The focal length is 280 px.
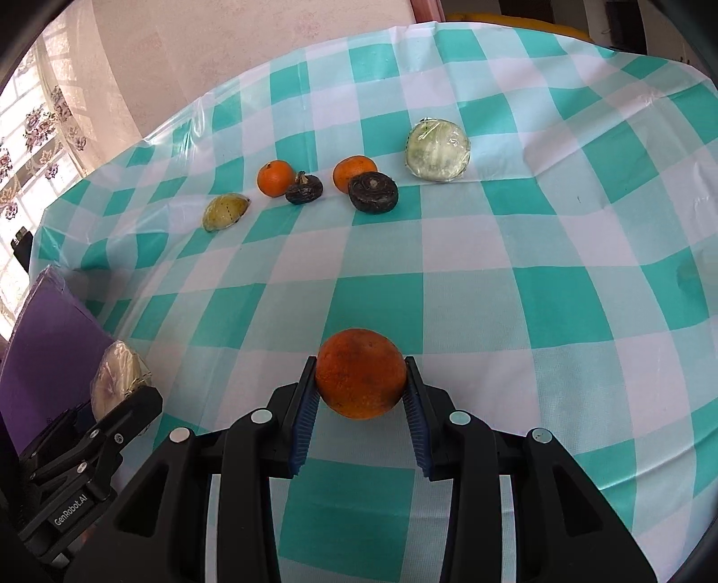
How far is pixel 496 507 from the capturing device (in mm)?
41

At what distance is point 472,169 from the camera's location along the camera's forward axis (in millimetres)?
229

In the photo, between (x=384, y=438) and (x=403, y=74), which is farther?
(x=403, y=74)

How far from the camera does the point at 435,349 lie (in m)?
0.135

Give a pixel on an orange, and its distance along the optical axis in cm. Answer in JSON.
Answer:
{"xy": [361, 372], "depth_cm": 9.7}

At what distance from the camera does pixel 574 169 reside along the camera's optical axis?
0.166 m

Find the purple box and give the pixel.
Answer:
[40, 358]

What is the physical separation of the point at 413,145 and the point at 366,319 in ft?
0.555

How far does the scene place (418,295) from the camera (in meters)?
0.160

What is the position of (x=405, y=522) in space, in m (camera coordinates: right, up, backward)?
(0.018, -0.093, -0.086)

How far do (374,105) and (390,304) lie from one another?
0.254 m

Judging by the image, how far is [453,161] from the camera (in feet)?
0.694

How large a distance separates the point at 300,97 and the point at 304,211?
17.6 cm

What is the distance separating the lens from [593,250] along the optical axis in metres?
0.143

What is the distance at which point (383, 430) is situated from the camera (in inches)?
4.56

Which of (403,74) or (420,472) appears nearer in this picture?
(420,472)

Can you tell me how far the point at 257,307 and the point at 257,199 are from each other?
18.4 cm

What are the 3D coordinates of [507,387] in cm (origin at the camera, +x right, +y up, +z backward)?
(6.9, -4.2, -11.2)

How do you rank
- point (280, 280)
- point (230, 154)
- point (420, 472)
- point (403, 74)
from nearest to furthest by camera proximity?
point (420, 472), point (280, 280), point (403, 74), point (230, 154)
